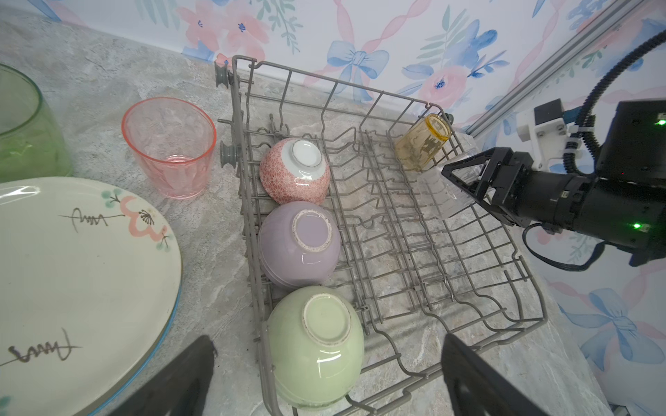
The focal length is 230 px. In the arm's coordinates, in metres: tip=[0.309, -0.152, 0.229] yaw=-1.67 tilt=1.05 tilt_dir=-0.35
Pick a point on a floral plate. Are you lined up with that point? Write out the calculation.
Floral plate: pixel (72, 269)
Where the gripper would land if it went straight down: (265, 354)
Gap right in the picture ≈ -0.173 m
Gap up in the picture ≈ 0.065 m
Picture right, in the arm's axes = (cos(yaw), sin(yaw)) = (cos(-1.67), sin(-1.67)) = (-0.099, -0.995)
Picture up, in the arm's axes = (-sin(yaw), cos(yaw)) = (0.995, -0.099)
Move = gap right · picture right + gap up · picture up = -0.173 · (-0.099, -0.995) + 0.065 · (0.995, -0.099) = (0.082, 0.166) m
Goal = tip + move = (0.309, -0.152) + (0.082, 0.166) = (0.391, 0.014) m
Distance to move = √(0.082² + 0.166²) = 0.185 m
Lined up (within 0.02 m)? 0.185 ≥ 0.02, so no
